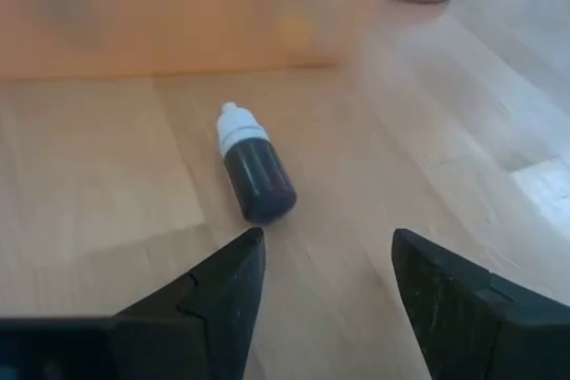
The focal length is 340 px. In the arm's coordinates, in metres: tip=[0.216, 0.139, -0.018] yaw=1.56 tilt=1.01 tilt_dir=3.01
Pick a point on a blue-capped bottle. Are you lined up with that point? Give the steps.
Blue-capped bottle: at (264, 190)
Going straight down, the gripper lands at: (336, 248)
Gap right in the image: about -0.025 m
Gap up in the image: about 0.009 m
Image right, in the arm's axes = (cos(yaw), sin(yaw)) = (cos(1.56), sin(1.56)) = (0.011, 1.000)
Image up, in the arm's axes = (-sin(yaw), cos(yaw)) = (-1.000, 0.011)
Move = gap right * image right + gap up * image up = -0.025 * (0.011, 1.000) + 0.009 * (-1.000, 0.011) = (-0.009, -0.025) m
New position = tip + move = (0.216, 0.139) + (-0.009, -0.025) = (0.207, 0.114) m
Length of the move = sqrt((-0.009)^2 + (-0.025)^2) = 0.027 m
Lined up (within 0.02 m)? 0.027 >= 0.02, so no
